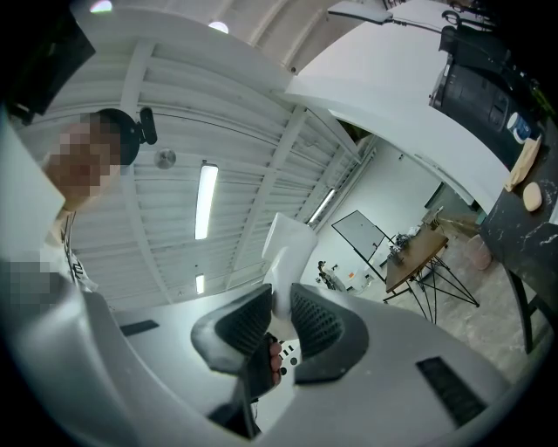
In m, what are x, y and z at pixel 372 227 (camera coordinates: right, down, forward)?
(2.157, 0.168, 2.667)

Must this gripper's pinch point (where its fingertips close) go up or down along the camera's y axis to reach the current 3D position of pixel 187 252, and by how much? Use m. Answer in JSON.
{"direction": "down", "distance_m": 0.635}

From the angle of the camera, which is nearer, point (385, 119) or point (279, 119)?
point (385, 119)

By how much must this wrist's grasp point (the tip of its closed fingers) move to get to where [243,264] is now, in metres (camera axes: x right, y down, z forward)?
(-1.220, 1.451, 4.178)

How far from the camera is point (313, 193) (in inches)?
142.07

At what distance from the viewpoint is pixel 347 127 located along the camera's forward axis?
2.306 meters

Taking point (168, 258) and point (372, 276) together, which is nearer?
point (168, 258)

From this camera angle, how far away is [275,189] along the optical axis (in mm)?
2736

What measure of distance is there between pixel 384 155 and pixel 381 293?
3992mm

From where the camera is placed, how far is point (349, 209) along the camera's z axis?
14.154 feet

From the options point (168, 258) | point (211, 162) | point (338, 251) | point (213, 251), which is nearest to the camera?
point (211, 162)

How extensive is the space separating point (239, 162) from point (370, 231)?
9.353ft

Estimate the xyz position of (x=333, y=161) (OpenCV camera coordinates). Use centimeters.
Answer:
(137.5, -148.4, 304.9)

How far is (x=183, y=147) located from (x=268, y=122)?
3.909 ft

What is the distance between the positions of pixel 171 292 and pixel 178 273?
0.966 metres

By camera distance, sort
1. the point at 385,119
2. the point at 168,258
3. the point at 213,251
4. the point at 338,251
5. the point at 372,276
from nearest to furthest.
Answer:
the point at 385,119 → the point at 168,258 → the point at 213,251 → the point at 372,276 → the point at 338,251

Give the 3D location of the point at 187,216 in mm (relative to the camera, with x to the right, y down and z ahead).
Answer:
(-1499, -66, 1872)

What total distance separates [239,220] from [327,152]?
2550 millimetres

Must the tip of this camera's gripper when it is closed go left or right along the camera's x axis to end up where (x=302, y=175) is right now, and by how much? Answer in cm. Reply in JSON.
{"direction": "right", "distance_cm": 54.8}

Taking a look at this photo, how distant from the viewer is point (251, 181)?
2217 millimetres

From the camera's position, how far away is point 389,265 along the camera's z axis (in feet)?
3.986

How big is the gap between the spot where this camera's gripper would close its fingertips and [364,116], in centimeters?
134.3

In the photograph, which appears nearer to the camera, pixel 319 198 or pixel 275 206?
pixel 275 206

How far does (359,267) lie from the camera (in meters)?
3.902

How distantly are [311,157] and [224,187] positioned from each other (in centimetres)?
189.5

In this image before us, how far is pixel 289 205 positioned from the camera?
138.24 inches

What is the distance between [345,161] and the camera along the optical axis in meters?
3.454
